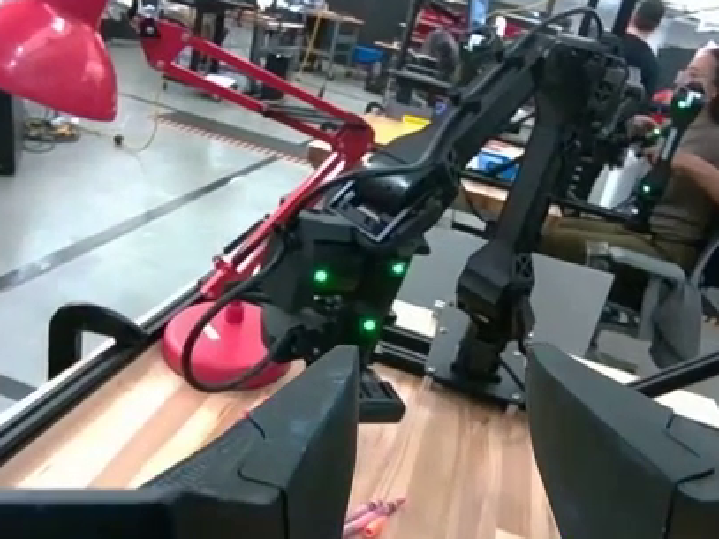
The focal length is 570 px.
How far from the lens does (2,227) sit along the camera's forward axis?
110.95 inches

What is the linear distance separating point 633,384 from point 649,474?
2.225ft

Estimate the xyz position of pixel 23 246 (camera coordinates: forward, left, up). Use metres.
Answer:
(2.699, 1.532, 0.105)

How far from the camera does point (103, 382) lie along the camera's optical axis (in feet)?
1.933

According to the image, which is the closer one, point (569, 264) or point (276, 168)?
point (569, 264)

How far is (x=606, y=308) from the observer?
6.166 feet

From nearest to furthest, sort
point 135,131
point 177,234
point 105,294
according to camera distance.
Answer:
1. point 105,294
2. point 177,234
3. point 135,131

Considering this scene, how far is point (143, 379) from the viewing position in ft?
2.002

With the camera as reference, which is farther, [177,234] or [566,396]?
[177,234]

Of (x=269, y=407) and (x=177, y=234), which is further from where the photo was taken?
(x=177, y=234)

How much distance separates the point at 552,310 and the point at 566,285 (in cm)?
9.0

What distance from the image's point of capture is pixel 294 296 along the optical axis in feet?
1.530

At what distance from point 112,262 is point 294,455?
289.3cm

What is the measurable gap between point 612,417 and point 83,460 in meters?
0.523

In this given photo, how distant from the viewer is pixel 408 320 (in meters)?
0.824

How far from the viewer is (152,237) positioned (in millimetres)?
3052

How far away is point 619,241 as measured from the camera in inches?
73.12

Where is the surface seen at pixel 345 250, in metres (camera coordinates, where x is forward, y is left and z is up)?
(0.466, 0.011, 0.016)

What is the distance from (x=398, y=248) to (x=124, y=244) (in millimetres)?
2704

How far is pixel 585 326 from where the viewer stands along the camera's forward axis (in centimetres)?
170.6

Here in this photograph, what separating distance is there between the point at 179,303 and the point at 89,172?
11.156ft

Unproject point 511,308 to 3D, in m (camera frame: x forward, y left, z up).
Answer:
(0.655, -0.177, -0.045)

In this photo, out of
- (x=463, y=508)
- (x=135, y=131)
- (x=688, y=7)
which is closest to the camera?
(x=463, y=508)
